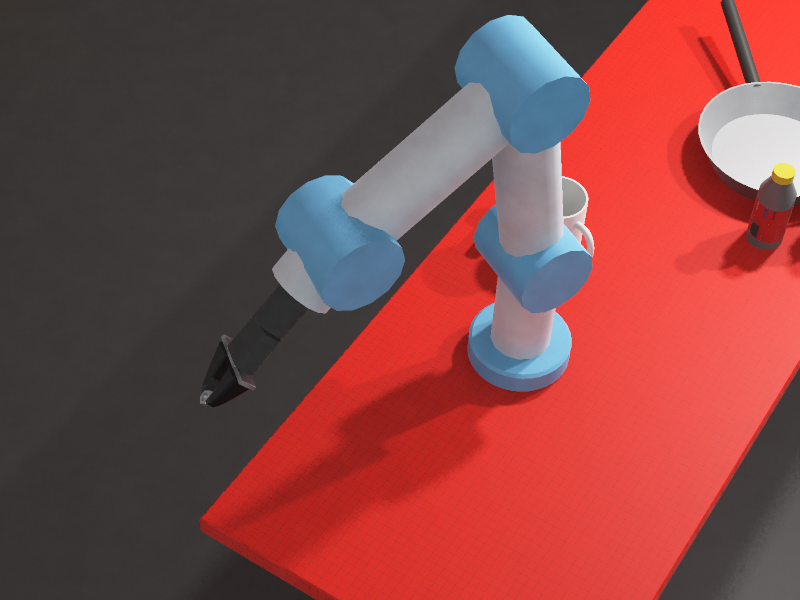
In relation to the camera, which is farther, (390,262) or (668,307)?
(668,307)

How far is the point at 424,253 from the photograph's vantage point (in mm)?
3159

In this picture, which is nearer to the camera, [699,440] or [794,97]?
[699,440]

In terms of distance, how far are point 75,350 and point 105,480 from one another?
0.30 m

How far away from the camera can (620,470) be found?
1.98m

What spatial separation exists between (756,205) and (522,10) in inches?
61.79

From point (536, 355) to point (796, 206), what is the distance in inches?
19.94

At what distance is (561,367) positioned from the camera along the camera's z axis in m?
2.05

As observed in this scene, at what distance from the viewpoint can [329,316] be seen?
3045 millimetres

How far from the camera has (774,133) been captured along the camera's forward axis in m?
2.38

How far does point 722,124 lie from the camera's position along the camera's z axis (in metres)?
2.39

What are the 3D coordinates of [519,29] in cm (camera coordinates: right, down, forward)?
(12.7, -28.7, 169.0)

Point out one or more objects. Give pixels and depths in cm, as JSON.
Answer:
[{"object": "bottle", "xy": [772, 208], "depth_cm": 217.2}]

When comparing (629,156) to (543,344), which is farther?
(629,156)

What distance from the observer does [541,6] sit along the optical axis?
3668mm

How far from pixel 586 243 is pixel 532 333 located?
0.27m

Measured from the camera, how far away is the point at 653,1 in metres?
2.58

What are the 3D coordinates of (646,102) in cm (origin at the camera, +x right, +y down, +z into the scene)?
(37.5, -30.0, 242.3)
